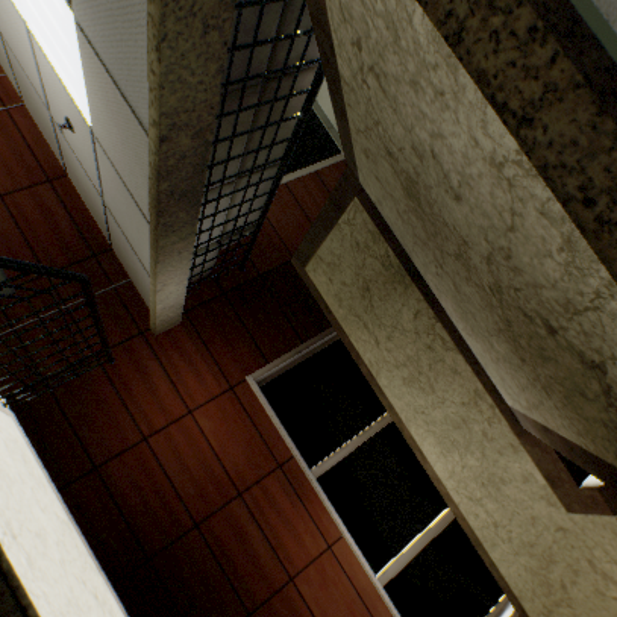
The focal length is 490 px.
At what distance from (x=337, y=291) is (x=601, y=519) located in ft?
10.8

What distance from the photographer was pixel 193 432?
5.15 meters

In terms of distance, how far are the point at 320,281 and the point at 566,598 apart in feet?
13.5

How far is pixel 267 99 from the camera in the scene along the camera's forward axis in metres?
3.24

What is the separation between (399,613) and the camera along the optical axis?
17.3ft

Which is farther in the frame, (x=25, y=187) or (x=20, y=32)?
(x=25, y=187)

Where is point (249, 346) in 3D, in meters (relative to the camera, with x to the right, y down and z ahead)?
(-0.66, 0.44, 5.63)

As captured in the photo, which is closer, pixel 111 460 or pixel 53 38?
pixel 53 38

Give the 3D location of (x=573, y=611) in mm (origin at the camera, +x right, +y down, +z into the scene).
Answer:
(2608, 2975, 4511)

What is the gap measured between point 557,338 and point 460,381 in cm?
276

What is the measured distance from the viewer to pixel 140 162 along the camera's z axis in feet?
10.2

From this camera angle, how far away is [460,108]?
1.33 metres

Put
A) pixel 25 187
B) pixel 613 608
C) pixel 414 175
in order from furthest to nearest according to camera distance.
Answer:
pixel 25 187 > pixel 613 608 > pixel 414 175

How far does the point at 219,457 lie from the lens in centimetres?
514

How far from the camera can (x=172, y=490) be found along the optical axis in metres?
4.91

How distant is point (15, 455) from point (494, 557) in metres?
4.87

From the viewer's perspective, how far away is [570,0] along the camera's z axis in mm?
761

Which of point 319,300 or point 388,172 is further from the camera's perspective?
point 319,300

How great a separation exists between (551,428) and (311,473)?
9.89ft

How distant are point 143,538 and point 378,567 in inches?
101

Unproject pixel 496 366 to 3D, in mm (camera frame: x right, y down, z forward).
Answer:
(1320, 405, 3288)

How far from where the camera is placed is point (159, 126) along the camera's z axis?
2289 mm

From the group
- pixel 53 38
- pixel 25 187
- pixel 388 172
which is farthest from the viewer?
pixel 25 187
